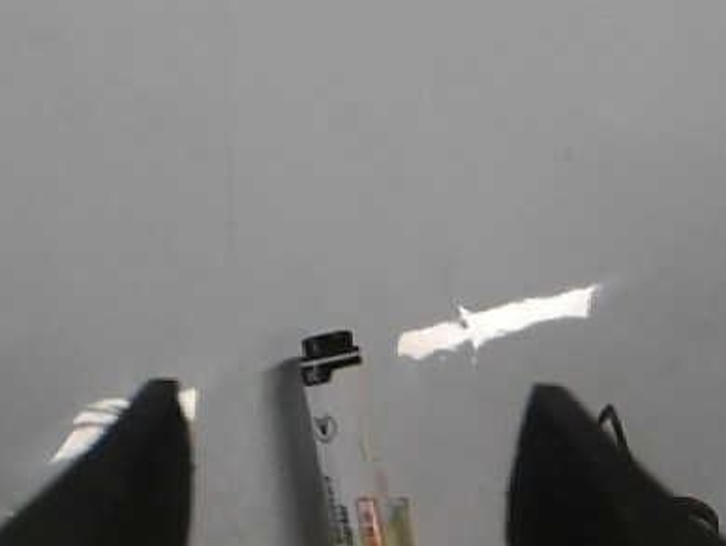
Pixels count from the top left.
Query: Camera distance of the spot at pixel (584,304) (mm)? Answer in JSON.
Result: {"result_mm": 311}
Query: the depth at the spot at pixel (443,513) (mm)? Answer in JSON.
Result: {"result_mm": 274}
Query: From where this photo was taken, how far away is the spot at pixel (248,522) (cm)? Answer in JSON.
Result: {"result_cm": 23.8}
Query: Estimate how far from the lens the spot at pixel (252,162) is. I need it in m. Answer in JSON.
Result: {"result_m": 0.240}
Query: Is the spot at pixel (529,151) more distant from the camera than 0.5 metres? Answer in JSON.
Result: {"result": false}
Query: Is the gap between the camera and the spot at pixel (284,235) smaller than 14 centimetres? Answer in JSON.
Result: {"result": false}
